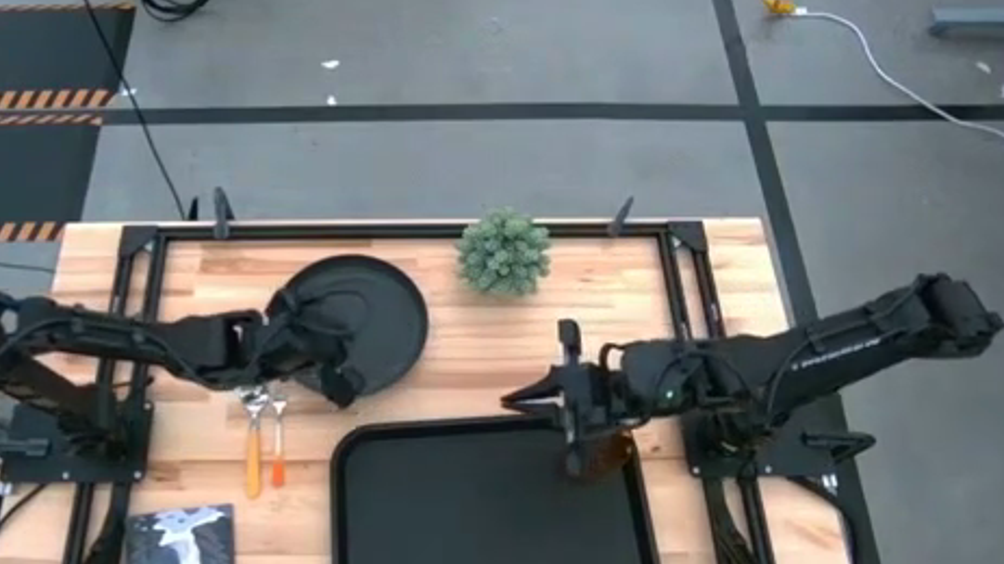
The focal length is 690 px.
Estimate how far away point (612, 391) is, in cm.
77.6
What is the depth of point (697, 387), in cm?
72.8
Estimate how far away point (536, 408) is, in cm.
81.6
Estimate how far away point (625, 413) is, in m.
0.778
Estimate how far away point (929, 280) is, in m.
0.732
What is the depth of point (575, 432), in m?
0.802
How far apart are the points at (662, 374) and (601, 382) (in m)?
0.084
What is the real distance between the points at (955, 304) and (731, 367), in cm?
24.0
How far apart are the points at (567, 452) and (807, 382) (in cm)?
33.2
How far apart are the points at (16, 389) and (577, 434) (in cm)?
64.1
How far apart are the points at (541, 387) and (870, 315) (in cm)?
34.8
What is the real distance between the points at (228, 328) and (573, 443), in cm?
41.7
